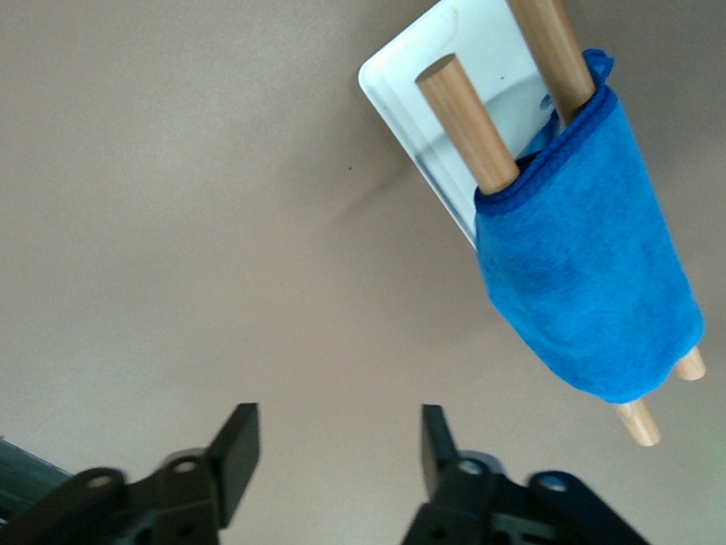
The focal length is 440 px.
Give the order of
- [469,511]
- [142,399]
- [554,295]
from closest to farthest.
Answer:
[469,511]
[554,295]
[142,399]

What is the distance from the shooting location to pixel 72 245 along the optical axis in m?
0.334

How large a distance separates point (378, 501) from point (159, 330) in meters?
0.316

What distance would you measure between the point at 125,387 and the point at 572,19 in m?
0.459

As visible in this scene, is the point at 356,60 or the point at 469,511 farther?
the point at 356,60

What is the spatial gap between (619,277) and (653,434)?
11.7cm

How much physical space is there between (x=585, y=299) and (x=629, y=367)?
4.8 centimetres

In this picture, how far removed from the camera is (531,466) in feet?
1.545

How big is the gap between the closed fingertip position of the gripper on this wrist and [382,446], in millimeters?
315

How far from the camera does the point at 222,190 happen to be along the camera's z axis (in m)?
0.310

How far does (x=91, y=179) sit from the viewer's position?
306 mm

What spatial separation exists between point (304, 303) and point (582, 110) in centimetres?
25.1

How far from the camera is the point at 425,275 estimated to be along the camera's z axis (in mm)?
346

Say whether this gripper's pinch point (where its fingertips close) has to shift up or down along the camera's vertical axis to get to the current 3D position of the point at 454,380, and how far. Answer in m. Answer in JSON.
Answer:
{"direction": "down", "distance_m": 0.033}

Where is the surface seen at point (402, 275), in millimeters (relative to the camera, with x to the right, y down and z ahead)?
(28, -2, 346)

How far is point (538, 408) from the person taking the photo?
1.393 ft

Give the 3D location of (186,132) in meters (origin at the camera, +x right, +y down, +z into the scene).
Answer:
(-0.119, -0.096, 0.289)

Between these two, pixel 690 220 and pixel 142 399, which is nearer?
pixel 690 220

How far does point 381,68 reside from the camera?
0.258 m

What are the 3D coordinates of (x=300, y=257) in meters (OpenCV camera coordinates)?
(-0.051, -0.015, 0.338)

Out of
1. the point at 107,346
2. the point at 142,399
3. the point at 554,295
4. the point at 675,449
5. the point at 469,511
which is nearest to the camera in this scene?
the point at 469,511

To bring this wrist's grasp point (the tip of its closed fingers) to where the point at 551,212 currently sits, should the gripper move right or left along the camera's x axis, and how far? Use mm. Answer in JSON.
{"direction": "right", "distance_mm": 81}

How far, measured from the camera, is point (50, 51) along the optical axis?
26.4 cm

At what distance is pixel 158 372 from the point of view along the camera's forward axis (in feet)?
1.321

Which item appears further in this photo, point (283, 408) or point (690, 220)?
point (283, 408)

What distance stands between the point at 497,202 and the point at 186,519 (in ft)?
0.457

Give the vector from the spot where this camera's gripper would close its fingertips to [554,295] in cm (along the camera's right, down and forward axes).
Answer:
(9.0, -5.4, 2.1)
